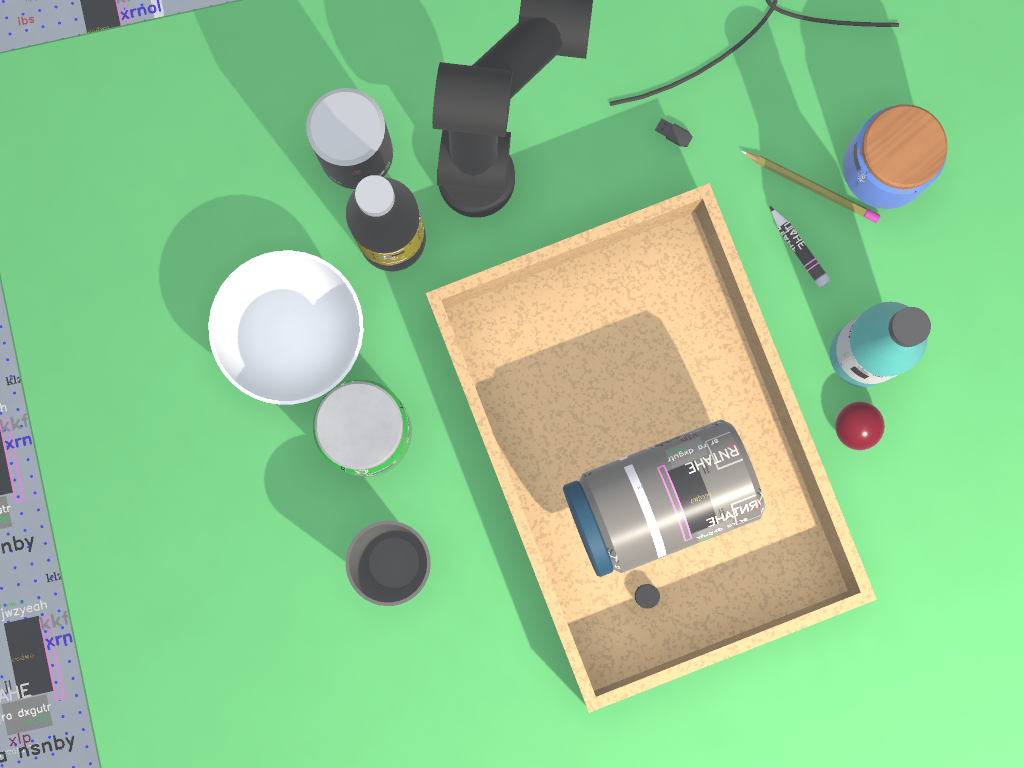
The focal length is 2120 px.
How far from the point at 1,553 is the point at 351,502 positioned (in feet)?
2.815

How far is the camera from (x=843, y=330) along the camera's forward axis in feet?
5.963

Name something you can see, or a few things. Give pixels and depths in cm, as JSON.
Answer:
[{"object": "can", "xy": [349, 136], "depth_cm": 176.6}, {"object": "bottle", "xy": [880, 344], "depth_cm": 169.8}]

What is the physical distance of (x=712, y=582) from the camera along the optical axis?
1.854 meters

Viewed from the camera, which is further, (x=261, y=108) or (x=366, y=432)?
(x=261, y=108)

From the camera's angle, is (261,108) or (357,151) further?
(261,108)

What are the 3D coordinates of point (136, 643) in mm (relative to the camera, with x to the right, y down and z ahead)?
(-329, 227, 1855)

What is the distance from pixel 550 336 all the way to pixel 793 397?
0.225 m

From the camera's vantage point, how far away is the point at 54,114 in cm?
189.3

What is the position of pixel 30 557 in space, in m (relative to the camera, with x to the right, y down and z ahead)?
(-0.584, 0.210, 2.569)

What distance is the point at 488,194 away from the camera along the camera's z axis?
1850 millimetres

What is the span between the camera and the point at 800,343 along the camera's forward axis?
1873mm

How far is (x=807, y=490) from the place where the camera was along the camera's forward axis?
1860 millimetres

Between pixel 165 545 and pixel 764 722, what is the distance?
54.7 cm

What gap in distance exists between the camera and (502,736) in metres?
1.847

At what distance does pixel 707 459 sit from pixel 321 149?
0.411 metres

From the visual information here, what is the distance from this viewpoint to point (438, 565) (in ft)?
6.100
